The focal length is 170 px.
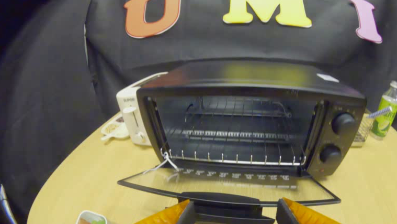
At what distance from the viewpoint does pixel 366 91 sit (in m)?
0.48

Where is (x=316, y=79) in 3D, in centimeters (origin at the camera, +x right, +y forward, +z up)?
(18.4, 22.0, 6.9)

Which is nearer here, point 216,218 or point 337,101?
point 216,218

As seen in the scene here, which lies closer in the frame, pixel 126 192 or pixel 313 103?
pixel 313 103

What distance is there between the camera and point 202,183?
27.7cm

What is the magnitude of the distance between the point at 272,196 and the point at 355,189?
0.592ft

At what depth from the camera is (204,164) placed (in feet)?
1.01

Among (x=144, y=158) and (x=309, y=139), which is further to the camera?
(x=144, y=158)

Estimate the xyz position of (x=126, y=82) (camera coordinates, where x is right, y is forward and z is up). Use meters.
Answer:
(-0.348, 0.737, 0.168)

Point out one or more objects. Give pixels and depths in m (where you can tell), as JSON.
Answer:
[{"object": "table", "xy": [389, 197]}, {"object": "door handle", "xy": [227, 206], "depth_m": 0.131}, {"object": "oven", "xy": [253, 119]}]

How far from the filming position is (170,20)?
608 millimetres

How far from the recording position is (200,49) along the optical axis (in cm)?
62.8

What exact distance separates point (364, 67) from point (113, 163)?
102.8cm

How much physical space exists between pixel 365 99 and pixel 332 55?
0.54m

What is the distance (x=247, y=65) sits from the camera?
0.34m

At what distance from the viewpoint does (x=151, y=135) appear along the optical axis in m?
0.28

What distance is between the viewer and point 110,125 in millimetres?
525

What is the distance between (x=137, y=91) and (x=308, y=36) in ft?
2.16
